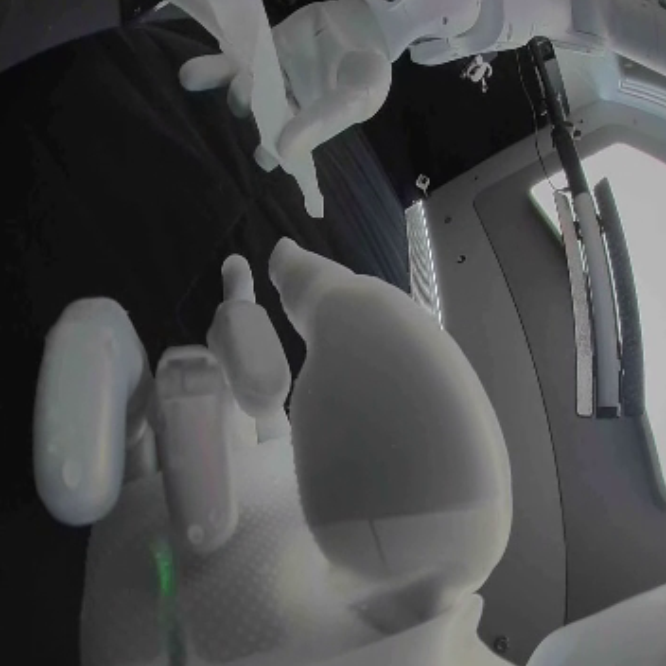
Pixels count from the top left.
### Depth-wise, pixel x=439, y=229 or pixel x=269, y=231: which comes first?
The closer one is pixel x=269, y=231.

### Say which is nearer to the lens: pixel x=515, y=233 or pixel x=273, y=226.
Pixel x=273, y=226, by the look of it.

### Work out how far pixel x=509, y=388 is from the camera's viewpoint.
The camera is 1242 millimeters from pixel x=509, y=388.

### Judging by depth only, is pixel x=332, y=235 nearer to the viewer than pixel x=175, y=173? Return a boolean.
False

